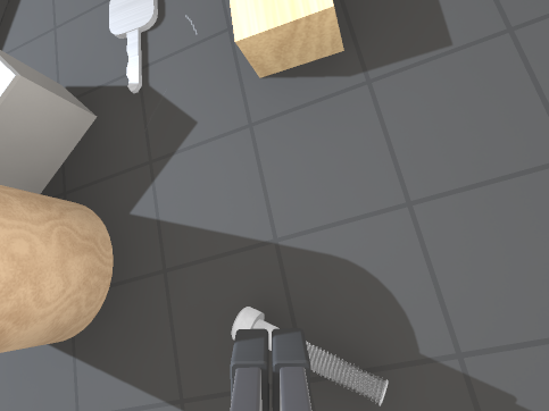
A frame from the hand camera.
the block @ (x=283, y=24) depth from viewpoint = 12.5 centimetres
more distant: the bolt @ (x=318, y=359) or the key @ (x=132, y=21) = the key
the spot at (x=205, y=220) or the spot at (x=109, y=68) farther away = the spot at (x=109, y=68)
